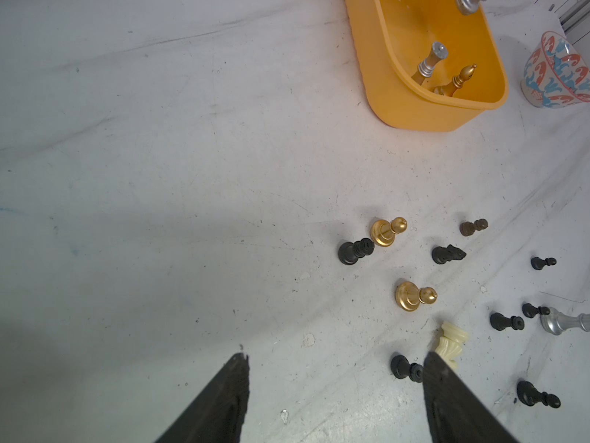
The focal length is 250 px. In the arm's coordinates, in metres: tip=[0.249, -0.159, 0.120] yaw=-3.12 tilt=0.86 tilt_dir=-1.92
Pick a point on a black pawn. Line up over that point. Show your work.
Black pawn: at (406, 366)
Where the gripper would land: (275, 335)
Error right in the image ≈ 0.107 m
Error up in the image ≈ -0.024 m
Image right, in the arm's axes = (cos(yaw), sin(yaw)) = (cos(-3.12), sin(-3.12)) = (-1.000, -0.022)
Image up, in the arm's axes = (-sin(yaw), cos(yaw)) = (0.022, -1.000)
Move = error right × image right + error up × image up = 0.107 × (-1.000, -0.022) + (-0.024) × (0.022, -1.000) = (-0.108, 0.022) m
New position = tip + move = (0.249, -0.159) + (-0.108, 0.022) = (0.141, -0.137) m
Distance to move = √((-0.108)² + 0.022²) = 0.110 m
Lined up before the move (within 0.02 m)? 0.110 ≥ 0.02, so no
